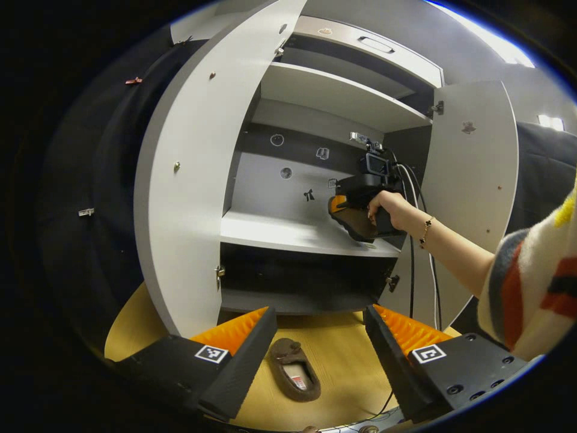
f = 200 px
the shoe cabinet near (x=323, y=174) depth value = 64.5 cm
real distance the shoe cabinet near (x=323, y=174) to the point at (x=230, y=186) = 31.6 cm
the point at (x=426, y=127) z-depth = 41.2 cm
